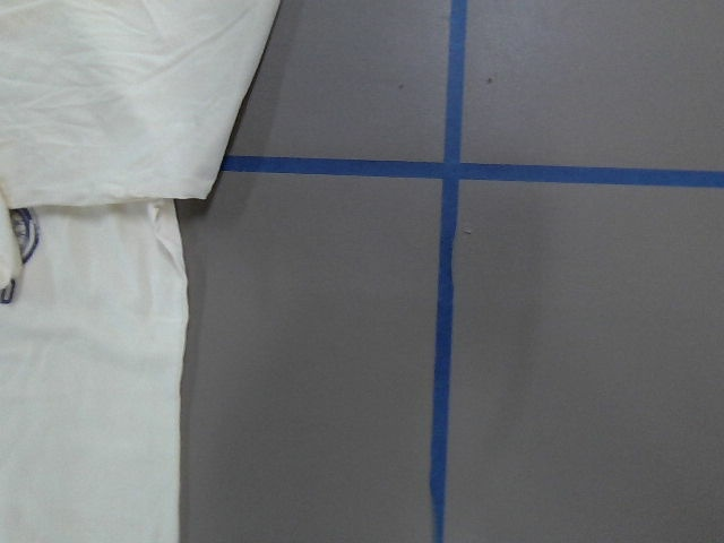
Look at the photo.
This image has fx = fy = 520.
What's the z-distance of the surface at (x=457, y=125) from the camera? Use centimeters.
32.4
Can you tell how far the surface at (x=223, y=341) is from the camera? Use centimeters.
32.9
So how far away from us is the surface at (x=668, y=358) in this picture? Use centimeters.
30.9
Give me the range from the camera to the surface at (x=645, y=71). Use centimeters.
31.7
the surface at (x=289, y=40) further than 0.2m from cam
yes
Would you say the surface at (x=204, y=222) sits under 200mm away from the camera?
no
